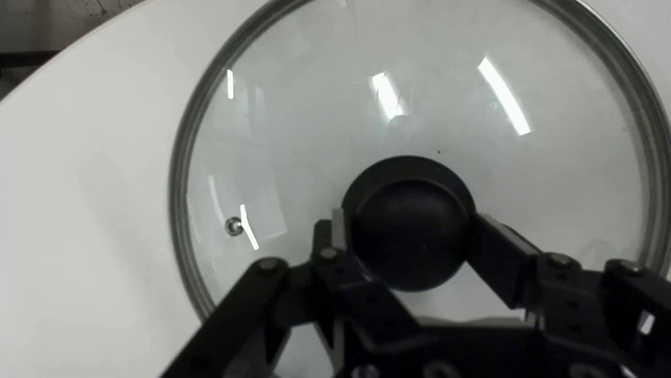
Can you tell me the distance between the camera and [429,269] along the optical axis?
157 mm

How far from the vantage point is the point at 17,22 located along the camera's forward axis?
1005mm

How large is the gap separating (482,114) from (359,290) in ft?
0.457

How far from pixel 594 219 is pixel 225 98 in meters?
0.206

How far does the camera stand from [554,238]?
0.669 feet

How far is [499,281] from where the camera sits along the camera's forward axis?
0.441ft

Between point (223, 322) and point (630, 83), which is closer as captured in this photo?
point (223, 322)

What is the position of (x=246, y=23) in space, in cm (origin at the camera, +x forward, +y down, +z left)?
(20.3, -8.7, 4.7)

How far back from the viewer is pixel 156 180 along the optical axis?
22.6cm

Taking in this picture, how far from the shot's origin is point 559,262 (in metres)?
0.123

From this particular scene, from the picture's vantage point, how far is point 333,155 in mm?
213

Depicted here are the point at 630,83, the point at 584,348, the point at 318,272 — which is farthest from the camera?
the point at 630,83

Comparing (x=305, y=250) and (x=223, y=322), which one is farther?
(x=305, y=250)

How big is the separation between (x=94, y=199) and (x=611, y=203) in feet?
0.947

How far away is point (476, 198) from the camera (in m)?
0.207

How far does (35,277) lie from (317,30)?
0.757ft

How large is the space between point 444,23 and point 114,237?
22.3 centimetres

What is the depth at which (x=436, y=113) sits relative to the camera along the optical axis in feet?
0.666

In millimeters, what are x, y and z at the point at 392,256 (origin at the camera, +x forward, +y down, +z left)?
(158, 27, -23)

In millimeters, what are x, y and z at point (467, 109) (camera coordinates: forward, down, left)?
(201, -42, -69)

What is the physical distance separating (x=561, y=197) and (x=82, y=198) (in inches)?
10.76

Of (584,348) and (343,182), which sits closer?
(584,348)

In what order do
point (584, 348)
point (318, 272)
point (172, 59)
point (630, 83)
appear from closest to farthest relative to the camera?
1. point (584, 348)
2. point (318, 272)
3. point (630, 83)
4. point (172, 59)
